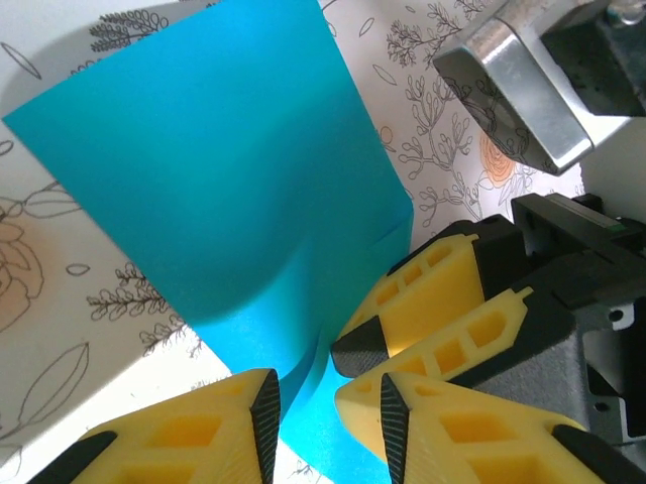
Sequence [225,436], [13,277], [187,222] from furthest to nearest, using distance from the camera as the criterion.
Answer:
[187,222] → [13,277] → [225,436]

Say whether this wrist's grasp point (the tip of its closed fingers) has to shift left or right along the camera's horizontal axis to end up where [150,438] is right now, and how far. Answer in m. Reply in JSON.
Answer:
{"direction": "left", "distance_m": 0.030}

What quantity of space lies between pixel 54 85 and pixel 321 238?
3.38 inches

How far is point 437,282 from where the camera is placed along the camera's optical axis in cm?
13.7

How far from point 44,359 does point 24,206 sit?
3.6cm

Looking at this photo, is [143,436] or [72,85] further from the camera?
[72,85]

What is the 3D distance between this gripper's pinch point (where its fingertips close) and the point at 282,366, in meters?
0.042

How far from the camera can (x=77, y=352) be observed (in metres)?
0.095

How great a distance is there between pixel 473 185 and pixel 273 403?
0.154 meters

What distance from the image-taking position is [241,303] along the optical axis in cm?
12.0

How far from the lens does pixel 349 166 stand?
0.475 feet

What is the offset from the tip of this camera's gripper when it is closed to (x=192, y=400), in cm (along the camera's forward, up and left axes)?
(-2.0, 0.5, 2.7)

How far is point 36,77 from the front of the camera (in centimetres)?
8.6

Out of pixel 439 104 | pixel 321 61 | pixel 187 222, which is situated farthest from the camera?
pixel 439 104

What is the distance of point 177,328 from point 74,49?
7.3cm

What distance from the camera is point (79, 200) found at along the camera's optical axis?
9.2 cm

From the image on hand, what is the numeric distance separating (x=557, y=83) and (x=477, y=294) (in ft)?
0.250

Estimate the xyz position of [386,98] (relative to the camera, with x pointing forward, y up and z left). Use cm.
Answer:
(15.5, 5.7, -2.3)

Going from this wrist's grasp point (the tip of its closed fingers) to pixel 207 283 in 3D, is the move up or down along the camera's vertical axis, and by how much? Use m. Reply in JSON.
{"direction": "up", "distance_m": 0.023}

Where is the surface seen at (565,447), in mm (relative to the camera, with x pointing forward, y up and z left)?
(57, -30, -35)

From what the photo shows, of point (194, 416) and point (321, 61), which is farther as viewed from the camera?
point (321, 61)

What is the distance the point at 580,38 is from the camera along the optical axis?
0.252 ft

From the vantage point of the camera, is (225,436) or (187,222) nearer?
(225,436)

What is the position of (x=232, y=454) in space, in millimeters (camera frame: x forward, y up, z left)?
(59, -32, 14)

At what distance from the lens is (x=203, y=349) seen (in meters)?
0.115

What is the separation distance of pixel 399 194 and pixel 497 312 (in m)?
0.076

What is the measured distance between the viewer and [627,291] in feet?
0.276
